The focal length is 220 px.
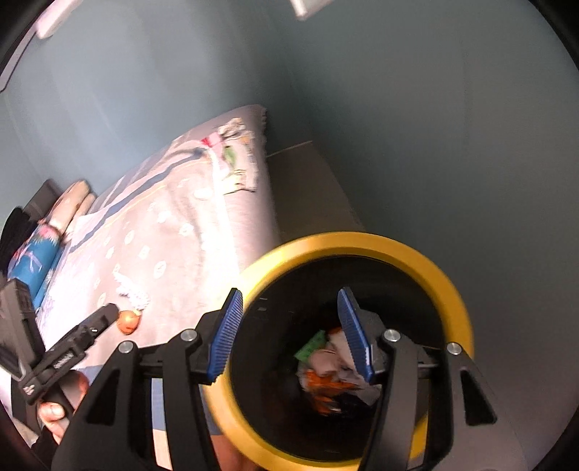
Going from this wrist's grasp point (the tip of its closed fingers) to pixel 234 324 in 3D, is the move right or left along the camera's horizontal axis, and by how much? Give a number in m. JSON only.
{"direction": "left", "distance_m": 0.029}

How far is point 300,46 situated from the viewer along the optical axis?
2.342 ft

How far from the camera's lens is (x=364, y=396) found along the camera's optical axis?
11.03 inches

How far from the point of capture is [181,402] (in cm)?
4.6

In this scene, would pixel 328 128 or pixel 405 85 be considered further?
pixel 328 128

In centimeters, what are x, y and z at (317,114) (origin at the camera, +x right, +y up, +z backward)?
(14.4, 64.3, -106.3)

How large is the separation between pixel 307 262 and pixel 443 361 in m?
0.215

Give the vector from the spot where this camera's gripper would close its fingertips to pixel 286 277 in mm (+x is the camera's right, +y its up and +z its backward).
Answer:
(-6, -16, -145)

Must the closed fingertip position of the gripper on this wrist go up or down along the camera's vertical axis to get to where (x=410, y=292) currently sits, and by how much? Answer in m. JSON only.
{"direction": "down", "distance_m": 0.030}

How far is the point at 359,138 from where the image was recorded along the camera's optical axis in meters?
0.604

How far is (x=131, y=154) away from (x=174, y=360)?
2051mm

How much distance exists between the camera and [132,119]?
4.113 feet

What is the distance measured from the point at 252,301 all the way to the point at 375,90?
448 mm

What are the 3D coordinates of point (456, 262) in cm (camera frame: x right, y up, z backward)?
(27.8, -4.6, -29.6)

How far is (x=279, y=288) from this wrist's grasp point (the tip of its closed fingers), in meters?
0.149

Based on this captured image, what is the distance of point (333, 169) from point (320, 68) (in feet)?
2.195

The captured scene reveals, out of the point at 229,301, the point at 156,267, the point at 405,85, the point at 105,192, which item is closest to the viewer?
the point at 229,301

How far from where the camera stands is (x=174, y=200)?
594 millimetres

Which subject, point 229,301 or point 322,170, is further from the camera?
point 322,170

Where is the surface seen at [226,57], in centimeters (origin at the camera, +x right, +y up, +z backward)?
(-43.9, 121.3, -111.9)

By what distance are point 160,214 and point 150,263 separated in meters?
0.172

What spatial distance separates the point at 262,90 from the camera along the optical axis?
1345 mm

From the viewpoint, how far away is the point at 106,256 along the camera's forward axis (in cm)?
59.0

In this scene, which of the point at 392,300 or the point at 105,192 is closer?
the point at 392,300

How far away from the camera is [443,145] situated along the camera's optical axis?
24.0 cm

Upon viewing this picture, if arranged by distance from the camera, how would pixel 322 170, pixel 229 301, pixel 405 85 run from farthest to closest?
1. pixel 322 170
2. pixel 405 85
3. pixel 229 301

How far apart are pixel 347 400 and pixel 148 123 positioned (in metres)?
1.959
